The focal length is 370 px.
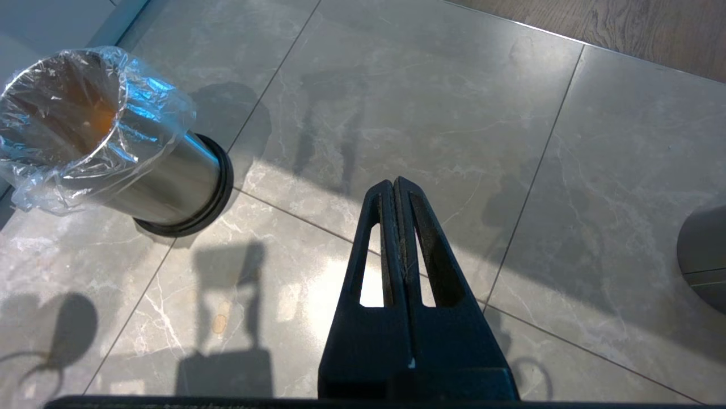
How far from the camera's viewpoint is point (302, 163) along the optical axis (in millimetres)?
744

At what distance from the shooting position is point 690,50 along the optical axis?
2.413 ft

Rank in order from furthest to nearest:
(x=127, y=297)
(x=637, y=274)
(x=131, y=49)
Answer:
(x=131, y=49) → (x=127, y=297) → (x=637, y=274)

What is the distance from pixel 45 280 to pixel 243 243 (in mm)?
412

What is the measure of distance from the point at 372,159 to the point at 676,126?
0.585m

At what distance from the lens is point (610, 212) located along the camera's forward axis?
66.1 centimetres

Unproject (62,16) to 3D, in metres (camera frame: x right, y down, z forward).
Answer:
(-0.577, -0.365, 0.690)

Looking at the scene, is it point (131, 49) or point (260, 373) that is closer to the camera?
point (260, 373)

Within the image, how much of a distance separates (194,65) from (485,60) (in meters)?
0.646

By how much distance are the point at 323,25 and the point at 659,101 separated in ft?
2.340

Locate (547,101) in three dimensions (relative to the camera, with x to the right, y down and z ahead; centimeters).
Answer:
(36.4, -21.4, 72.9)

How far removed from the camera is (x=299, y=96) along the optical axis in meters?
0.785

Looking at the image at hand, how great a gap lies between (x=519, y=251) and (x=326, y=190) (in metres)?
0.377

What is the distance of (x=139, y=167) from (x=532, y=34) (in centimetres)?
78.6

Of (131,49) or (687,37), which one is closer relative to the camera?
(687,37)

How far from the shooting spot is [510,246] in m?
0.659

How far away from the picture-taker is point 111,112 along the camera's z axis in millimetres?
571

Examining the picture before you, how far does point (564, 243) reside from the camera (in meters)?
0.652

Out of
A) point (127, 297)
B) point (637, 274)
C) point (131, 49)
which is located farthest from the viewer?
point (131, 49)

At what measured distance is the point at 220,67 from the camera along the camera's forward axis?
822 millimetres

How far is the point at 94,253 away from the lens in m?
0.734

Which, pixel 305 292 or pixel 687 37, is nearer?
pixel 305 292

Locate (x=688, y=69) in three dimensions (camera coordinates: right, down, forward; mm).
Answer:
(647, -278, 725)
